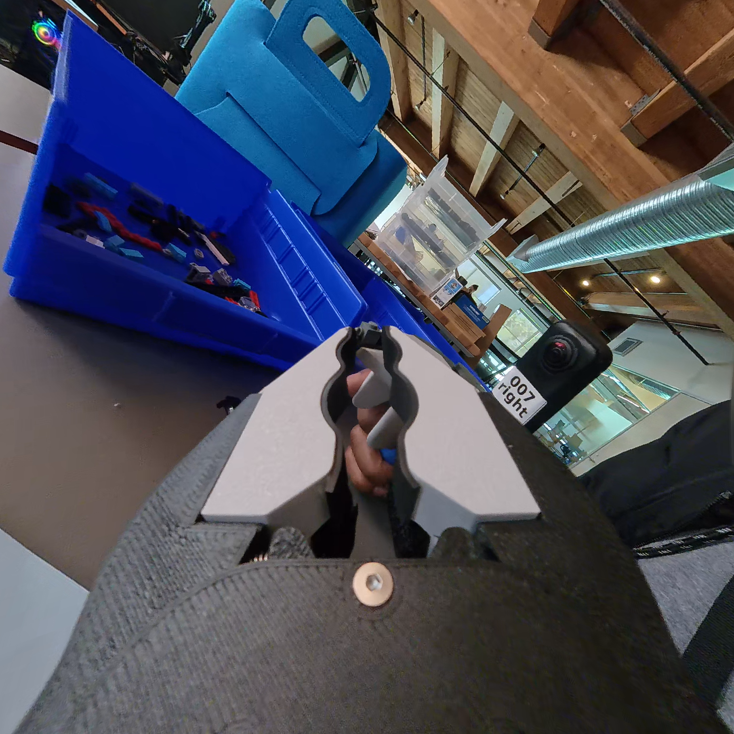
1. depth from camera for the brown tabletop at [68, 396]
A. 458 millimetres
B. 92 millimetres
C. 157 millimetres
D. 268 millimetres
C.
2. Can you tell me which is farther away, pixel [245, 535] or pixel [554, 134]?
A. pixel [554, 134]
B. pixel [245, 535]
A.
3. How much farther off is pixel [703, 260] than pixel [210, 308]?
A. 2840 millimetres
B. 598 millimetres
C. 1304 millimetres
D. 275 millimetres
A.
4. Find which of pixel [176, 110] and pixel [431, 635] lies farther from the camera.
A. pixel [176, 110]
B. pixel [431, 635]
A.
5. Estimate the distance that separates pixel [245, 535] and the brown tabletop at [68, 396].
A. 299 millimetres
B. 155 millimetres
B.
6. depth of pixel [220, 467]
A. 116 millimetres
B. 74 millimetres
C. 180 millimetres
B.
